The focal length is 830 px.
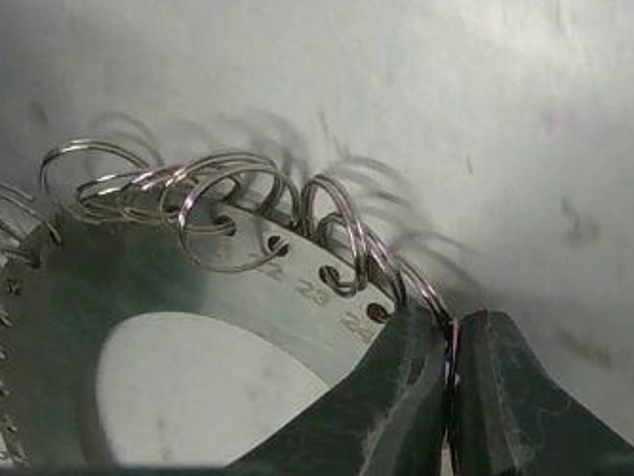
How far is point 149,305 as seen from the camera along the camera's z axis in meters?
0.192

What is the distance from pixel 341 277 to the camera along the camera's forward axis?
162mm

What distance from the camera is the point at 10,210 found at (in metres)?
0.204

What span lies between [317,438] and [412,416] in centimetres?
1.2

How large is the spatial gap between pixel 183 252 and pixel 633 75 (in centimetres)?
10.0

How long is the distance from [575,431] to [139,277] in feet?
0.410

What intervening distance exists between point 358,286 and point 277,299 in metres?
0.020

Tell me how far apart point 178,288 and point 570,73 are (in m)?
0.099

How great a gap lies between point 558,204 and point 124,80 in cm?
8.9

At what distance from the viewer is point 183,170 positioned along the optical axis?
17.1 centimetres

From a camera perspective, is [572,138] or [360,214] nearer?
[572,138]

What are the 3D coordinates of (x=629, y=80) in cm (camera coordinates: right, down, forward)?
(4.7, -2.4, 11.9)

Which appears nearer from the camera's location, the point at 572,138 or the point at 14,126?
the point at 572,138

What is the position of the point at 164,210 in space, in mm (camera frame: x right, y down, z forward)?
(-30, -6, 178)

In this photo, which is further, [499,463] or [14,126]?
[14,126]

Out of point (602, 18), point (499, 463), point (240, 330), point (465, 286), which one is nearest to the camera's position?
point (499, 463)

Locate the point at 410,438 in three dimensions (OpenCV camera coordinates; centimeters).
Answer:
(1.0, 2.2, 9.0)

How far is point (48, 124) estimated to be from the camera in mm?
186

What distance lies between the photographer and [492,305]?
14.9 cm

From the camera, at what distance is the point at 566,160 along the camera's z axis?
0.425 ft

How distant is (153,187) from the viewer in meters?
0.177

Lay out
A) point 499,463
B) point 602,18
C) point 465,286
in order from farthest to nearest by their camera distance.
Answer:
point 465,286 → point 602,18 → point 499,463

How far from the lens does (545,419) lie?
0.087 meters
